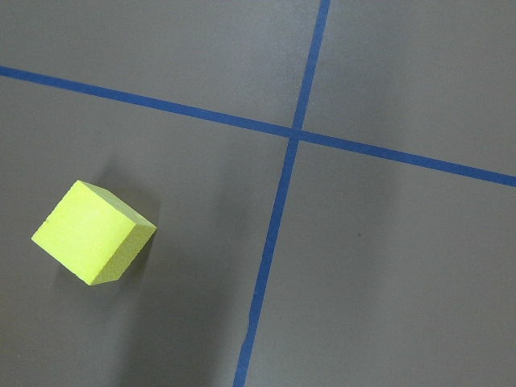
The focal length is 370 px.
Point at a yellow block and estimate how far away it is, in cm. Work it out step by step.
Pixel: (92, 231)
Endpoints: (56, 205), (130, 262)
Size in the image = √((130 − 56)² + (262 − 205)²) = 93 px
True size ≈ 8.0 cm
Depth = focal length × true size / size in the image = 370 × 8.0 / 93 = 31.8 cm
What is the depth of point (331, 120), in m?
0.374
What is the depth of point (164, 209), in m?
0.363
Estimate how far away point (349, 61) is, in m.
0.382
